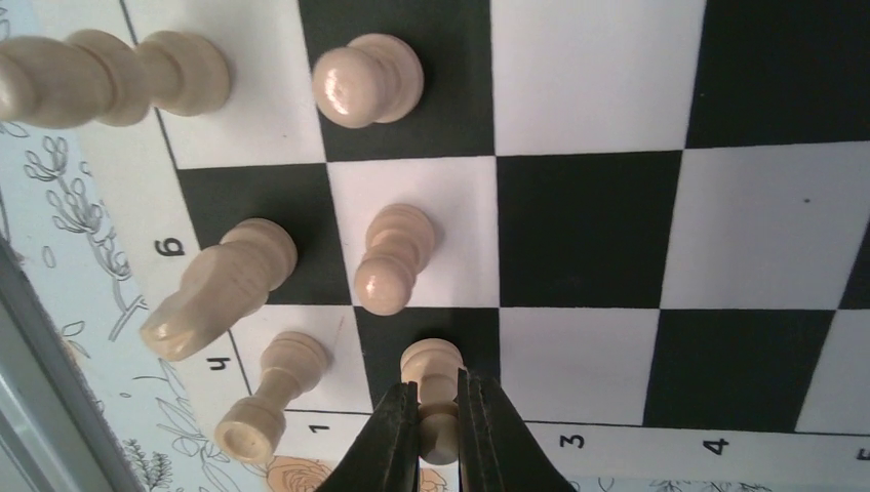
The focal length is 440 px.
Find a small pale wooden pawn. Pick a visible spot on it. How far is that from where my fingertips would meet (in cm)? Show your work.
Where the fingertips would meet: pixel (445, 406), depth ≈ 9.5 cm
Small pale wooden pawn: pixel (82, 79), depth ≈ 6.3 cm
Forward = object depth - fingertip depth = 6.3 - 9.5 = -3.2 cm
Right of the fingertips ≈ -5.3 cm
Down from the fingertips ≈ -5.9 cm
Straight-line distance = √(forward² + right² + down²) = √((-3.2)² + (-5.3)² + (-5.9)²) = 8.6 cm
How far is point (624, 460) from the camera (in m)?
0.12
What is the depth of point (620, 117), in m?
0.09
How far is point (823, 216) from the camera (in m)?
0.09
